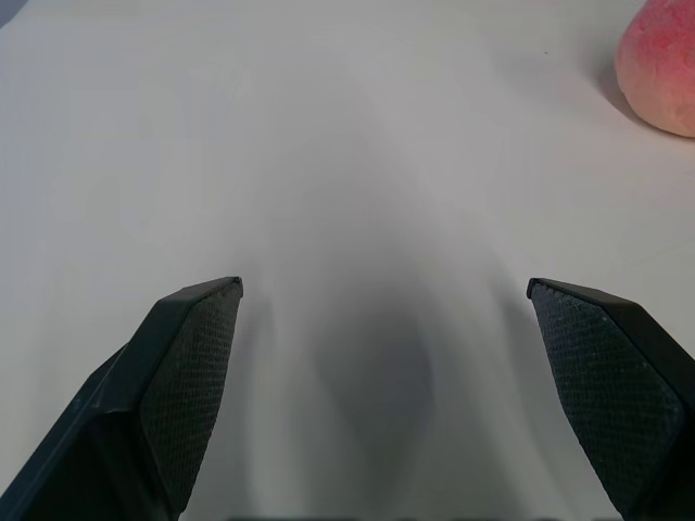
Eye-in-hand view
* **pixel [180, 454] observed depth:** 7 centimeters
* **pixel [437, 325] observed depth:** 12 centimeters
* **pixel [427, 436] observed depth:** 11 centimeters
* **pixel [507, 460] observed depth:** 10 centimeters
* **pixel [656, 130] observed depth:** 18 centimeters
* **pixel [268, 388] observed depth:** 12 centimeters
